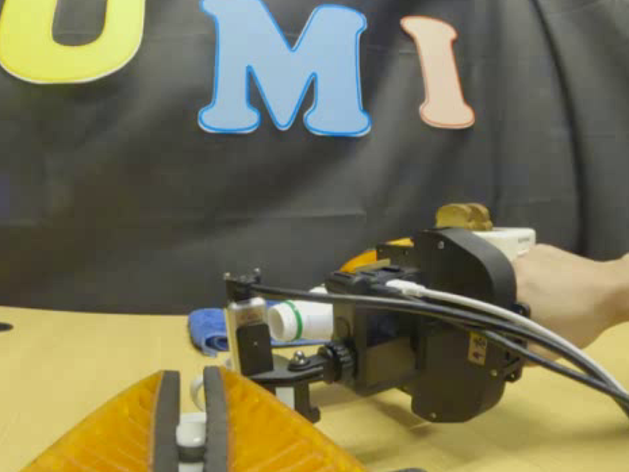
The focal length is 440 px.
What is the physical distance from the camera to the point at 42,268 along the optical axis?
2.232 feet

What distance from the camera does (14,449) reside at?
256 millimetres

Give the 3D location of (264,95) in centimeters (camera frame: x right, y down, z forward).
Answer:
(-8.7, -30.2, 79.1)

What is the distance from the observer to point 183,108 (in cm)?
73.7

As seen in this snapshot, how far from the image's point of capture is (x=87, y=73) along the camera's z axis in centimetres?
65.6

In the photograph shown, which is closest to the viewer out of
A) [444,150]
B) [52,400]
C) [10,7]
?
[52,400]

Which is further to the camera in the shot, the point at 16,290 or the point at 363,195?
the point at 363,195

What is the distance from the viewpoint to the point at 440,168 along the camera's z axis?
95.2 centimetres

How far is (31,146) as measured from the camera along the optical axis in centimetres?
63.8

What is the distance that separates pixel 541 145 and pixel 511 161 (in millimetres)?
127

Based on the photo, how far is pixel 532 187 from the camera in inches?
40.48

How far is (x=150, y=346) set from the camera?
58.9cm

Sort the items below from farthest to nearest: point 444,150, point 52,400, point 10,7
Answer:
point 444,150 > point 10,7 > point 52,400

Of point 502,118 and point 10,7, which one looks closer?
point 10,7

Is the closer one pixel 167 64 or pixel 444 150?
pixel 167 64

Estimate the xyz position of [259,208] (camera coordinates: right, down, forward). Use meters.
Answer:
(-0.103, -0.057, 0.812)

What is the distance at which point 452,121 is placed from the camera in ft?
3.157

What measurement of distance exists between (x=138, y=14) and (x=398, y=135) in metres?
0.602

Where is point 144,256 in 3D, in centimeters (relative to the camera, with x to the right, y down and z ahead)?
(-30.3, 4.6, 74.6)

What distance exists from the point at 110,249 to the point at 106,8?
1.744ft

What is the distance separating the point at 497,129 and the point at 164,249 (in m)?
0.845

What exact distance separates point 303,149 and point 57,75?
49.3 cm

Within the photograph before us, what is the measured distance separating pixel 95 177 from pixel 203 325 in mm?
352
